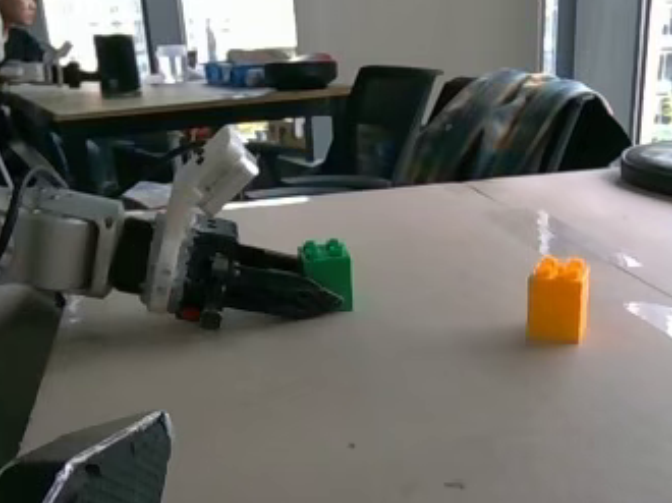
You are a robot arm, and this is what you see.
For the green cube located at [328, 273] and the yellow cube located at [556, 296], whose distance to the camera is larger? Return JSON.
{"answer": "green cube"}
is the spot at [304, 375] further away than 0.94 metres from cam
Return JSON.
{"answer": false}
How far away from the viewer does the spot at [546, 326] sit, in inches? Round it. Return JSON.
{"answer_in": 17}
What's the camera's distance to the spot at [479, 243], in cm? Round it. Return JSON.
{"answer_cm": 63}
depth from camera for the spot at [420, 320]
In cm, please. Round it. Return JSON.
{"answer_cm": 48}
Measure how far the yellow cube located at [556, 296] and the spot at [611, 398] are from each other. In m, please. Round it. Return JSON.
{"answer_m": 0.08}
